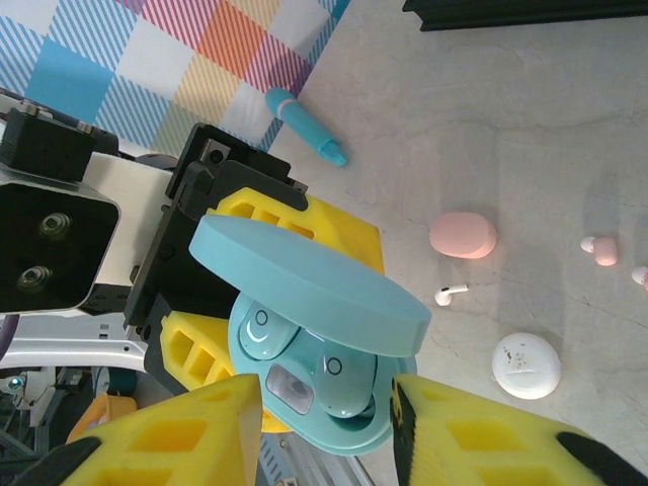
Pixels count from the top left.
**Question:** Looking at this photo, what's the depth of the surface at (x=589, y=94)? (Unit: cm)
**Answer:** About 33.7 centimeters

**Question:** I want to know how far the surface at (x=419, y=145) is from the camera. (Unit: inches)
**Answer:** About 18.0 inches

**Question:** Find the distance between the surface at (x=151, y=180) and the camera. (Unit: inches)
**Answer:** About 6.4 inches

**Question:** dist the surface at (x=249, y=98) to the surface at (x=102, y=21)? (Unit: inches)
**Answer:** About 9.4 inches

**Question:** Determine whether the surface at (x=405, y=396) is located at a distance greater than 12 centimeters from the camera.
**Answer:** Nope

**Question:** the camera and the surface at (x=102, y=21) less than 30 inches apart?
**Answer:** Yep

